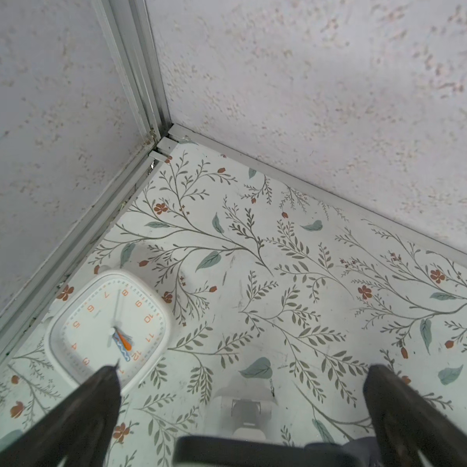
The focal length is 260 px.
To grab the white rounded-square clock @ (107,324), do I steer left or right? left
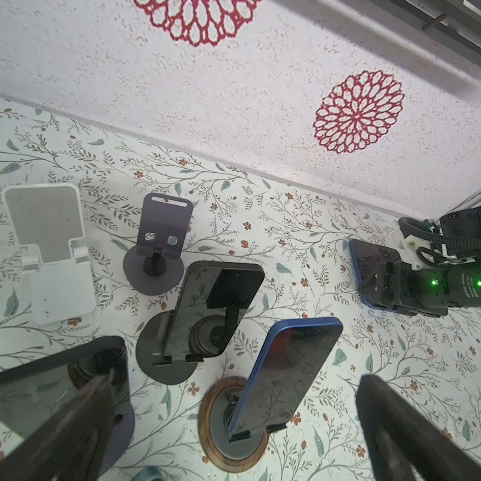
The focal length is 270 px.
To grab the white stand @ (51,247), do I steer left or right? left
